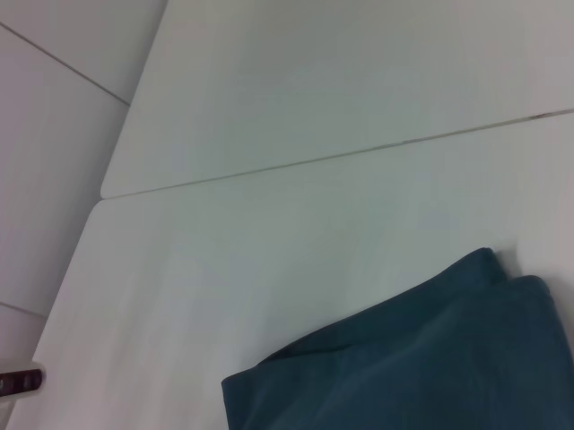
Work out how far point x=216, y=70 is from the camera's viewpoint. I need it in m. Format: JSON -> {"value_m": 0.805}
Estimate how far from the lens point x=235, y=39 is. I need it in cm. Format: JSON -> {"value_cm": 80.4}
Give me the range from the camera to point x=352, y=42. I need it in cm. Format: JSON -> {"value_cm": 60.6}
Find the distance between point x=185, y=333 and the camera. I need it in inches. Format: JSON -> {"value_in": 23.7}
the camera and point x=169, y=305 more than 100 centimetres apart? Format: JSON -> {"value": false}
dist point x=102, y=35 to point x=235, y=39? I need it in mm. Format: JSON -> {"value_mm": 314}
